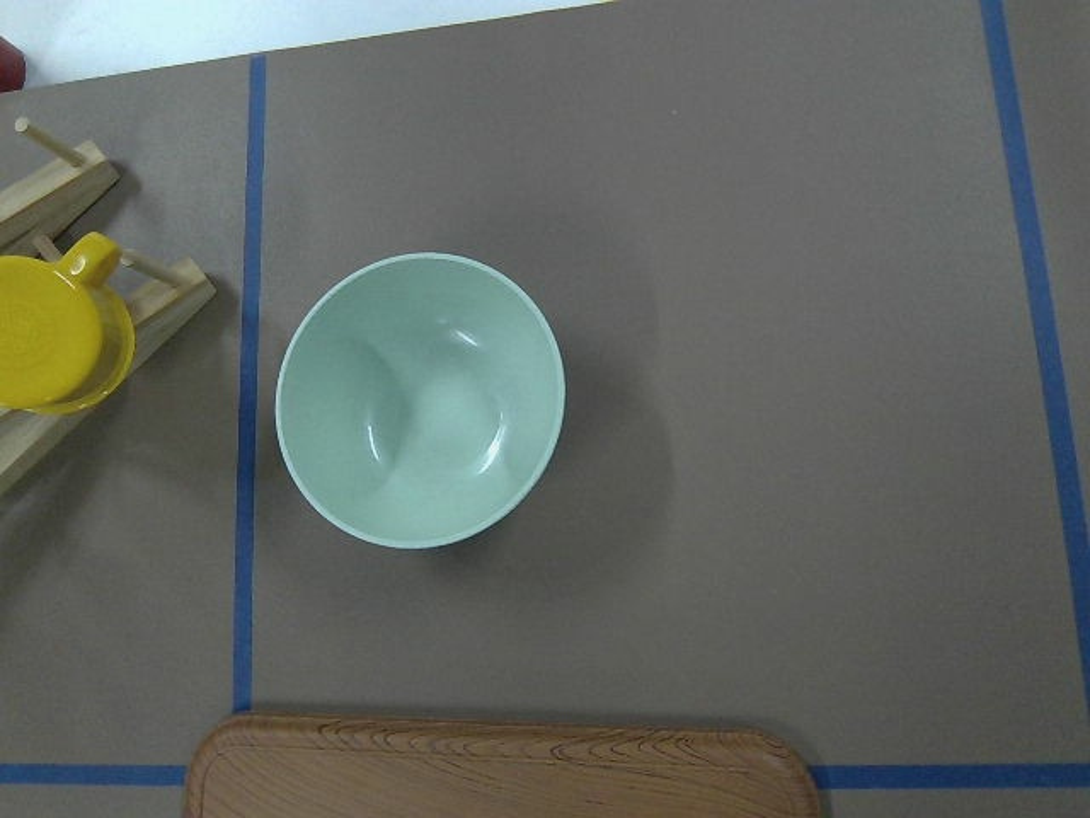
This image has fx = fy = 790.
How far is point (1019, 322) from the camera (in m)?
0.37
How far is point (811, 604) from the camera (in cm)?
36.7
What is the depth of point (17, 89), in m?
0.53
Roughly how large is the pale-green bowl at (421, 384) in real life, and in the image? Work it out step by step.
True span ≈ 13.4 cm
Opposite edges: (337, 524), (503, 276)
Apparent span = √((503 − 337)² + (524 − 276)²) = 298 px
